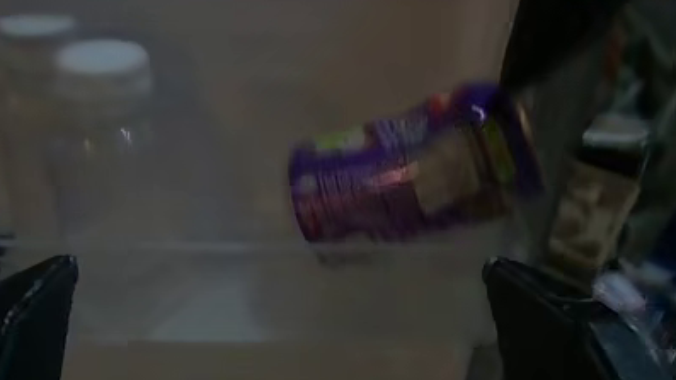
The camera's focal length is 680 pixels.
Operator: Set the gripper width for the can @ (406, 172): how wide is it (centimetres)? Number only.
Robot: 5.0
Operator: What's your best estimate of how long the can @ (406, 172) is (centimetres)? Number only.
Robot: 9.3
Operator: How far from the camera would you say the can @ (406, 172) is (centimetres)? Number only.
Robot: 26.6
